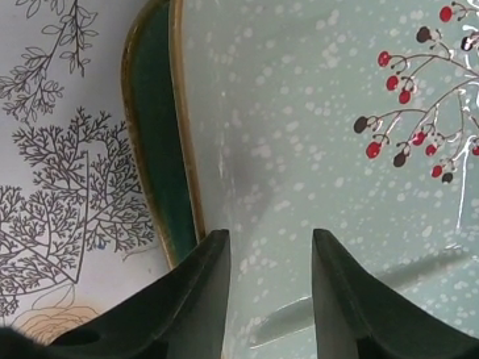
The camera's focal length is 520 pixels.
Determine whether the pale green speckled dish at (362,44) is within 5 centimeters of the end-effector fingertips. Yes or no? no
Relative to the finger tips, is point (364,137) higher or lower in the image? higher
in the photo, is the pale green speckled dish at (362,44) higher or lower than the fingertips higher
